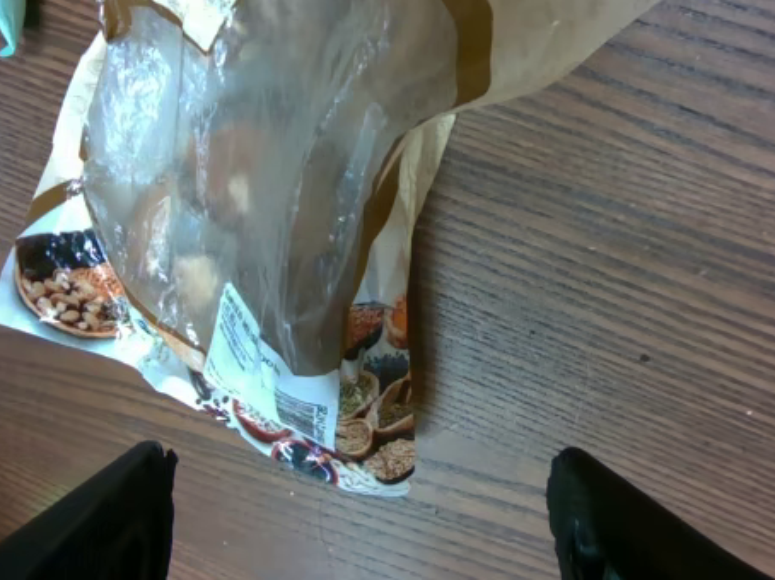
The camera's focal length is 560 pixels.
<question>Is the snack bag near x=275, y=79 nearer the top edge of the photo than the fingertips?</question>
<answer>Yes.</answer>
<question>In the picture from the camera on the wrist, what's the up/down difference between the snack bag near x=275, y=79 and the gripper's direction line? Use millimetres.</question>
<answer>Target offset 60 millimetres up.</answer>
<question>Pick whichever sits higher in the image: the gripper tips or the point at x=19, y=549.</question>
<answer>The gripper tips are higher in the image.</answer>
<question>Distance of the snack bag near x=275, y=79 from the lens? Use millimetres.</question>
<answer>Its depth is about 113 millimetres.</answer>
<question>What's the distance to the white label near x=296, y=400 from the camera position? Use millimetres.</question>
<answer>About 139 millimetres.</answer>
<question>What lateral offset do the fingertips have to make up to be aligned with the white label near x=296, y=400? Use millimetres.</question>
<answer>Looks like 20 millimetres to the left.</answer>
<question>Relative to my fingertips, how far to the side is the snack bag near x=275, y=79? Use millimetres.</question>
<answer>Best guess: 21 millimetres to the left.</answer>
